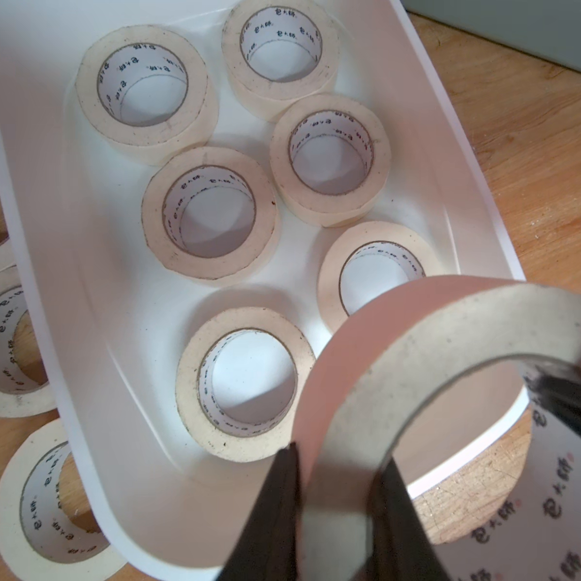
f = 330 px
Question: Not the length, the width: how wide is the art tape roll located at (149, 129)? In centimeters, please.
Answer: 11.4cm

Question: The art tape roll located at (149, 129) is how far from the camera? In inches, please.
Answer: 11.5in

